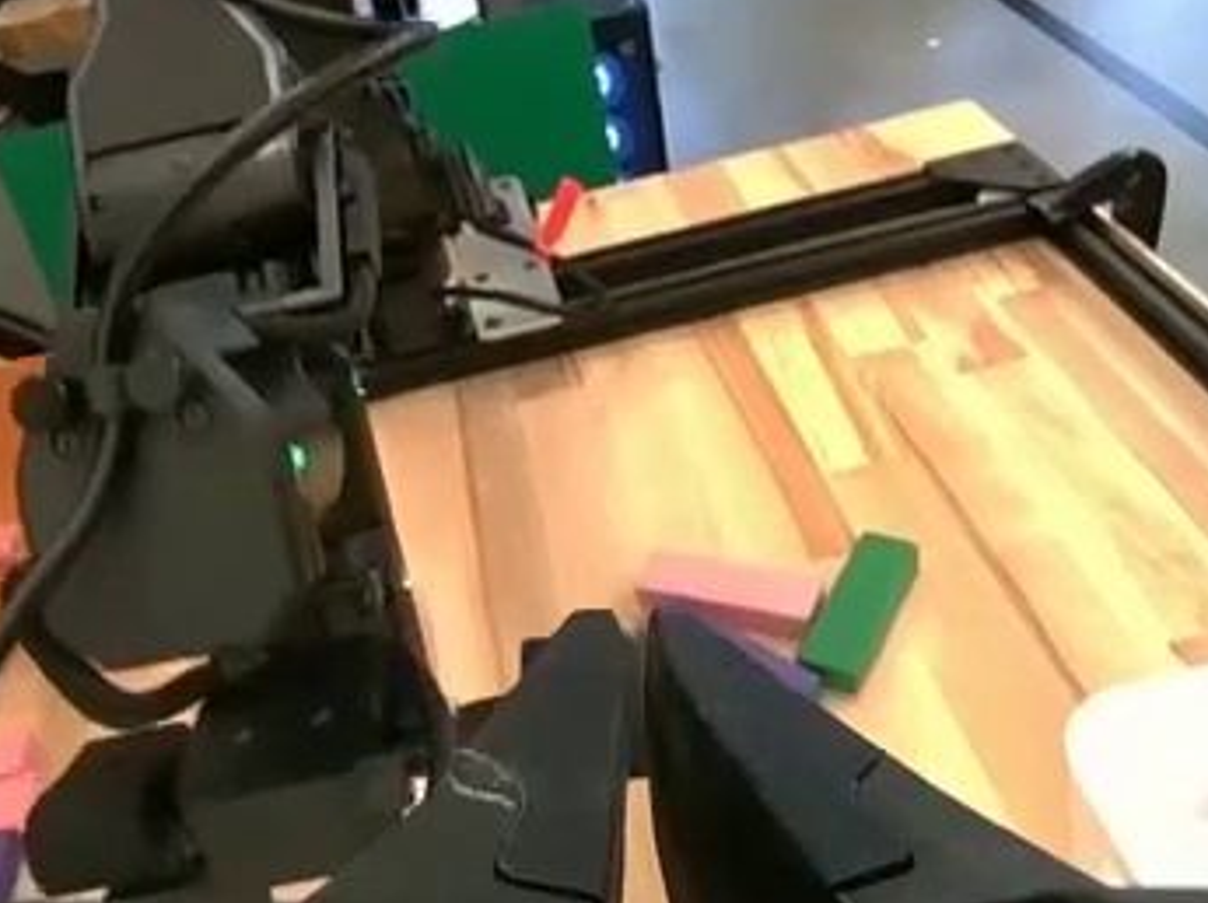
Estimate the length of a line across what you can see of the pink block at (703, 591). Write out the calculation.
Actual size ≈ 7.2 cm
Edge pixels: (642, 583), (815, 607)
Size in pixels = √((815 - 642)² + (607 - 583)²) = 175 px
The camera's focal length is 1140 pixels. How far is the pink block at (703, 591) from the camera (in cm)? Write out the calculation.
Depth = focal length · actual size / size in pixels = 1140 · 7.2 / 175 = 46.9 cm
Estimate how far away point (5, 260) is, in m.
2.850
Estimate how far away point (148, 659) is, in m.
0.241
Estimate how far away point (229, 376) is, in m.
0.240
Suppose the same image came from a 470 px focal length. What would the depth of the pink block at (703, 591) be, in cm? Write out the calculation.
Depth = focal length · actual size / size in pixels = 470 · 7.2 / 175 = 19.3 cm
